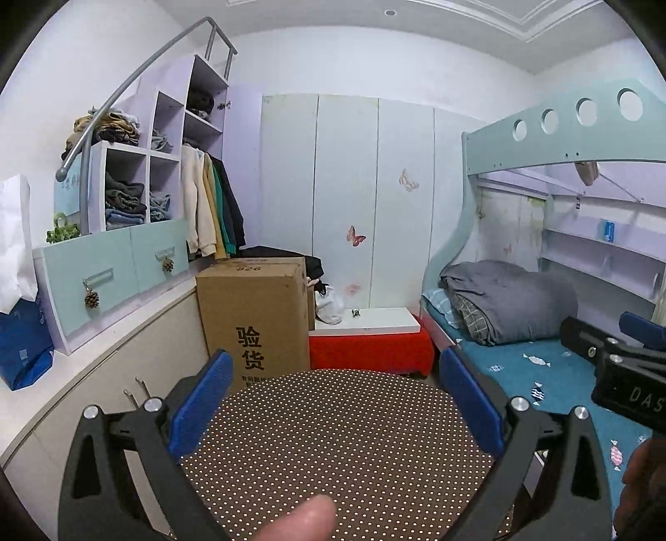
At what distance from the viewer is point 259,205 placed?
1.550m

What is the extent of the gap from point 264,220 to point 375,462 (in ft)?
4.974

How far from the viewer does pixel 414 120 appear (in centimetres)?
143.2

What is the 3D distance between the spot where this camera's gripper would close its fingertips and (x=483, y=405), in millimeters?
80

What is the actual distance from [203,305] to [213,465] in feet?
2.608

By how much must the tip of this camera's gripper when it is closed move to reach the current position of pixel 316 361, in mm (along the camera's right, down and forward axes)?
(-108, 459, 1321)

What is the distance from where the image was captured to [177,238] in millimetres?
954

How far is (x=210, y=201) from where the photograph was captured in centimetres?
109.7

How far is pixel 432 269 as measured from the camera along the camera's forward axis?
1.686 m

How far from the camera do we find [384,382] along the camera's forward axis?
0.537 meters

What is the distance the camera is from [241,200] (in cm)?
147.5

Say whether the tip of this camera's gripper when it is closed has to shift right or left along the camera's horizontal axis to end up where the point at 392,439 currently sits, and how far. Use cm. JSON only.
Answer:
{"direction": "right", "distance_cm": 10.1}

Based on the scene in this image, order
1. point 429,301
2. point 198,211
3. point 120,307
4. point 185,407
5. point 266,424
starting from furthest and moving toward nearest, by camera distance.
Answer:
point 429,301, point 198,211, point 120,307, point 266,424, point 185,407

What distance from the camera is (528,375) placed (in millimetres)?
844

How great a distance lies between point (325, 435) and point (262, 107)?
1788 millimetres

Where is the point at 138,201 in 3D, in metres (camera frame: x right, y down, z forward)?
(-0.718, -0.278, 0.701)

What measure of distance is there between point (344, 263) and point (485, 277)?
931 mm

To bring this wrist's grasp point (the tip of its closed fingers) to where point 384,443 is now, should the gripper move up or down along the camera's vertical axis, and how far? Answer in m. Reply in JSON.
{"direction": "down", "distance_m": 0.250}

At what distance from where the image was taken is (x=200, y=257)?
1.173m

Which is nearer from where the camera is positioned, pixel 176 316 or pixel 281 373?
pixel 176 316

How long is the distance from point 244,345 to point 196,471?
78.1 centimetres

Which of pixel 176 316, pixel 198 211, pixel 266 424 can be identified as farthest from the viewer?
pixel 198 211

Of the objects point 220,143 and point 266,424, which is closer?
point 266,424

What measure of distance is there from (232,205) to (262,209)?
266 millimetres

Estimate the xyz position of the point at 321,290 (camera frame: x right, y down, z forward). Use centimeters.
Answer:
(-7.9, 7.7, 156.1)

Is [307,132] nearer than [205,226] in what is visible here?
No

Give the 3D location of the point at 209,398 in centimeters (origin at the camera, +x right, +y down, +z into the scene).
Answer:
(-4.9, 4.7, 8.3)
